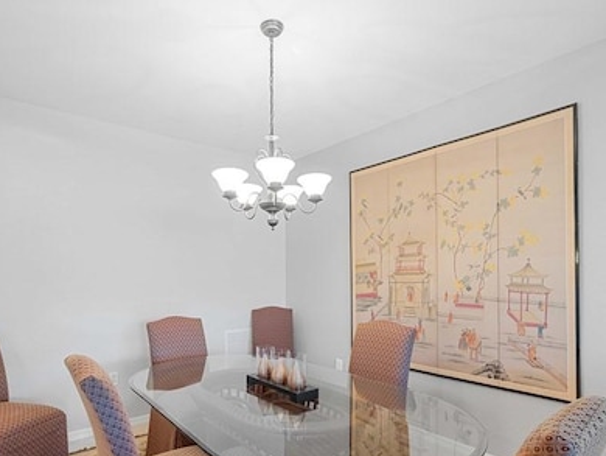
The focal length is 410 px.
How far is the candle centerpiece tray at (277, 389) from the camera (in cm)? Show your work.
Edges: (246, 383), (319, 397)
Physical size ~ 41.5 cm
Apparent size = sqrt((319 - 246)**2 + (397 - 383)**2) = 74 px
Depth = focal length * physical size / apparent size = 410 * 41.5 / 74 = 229.9 cm
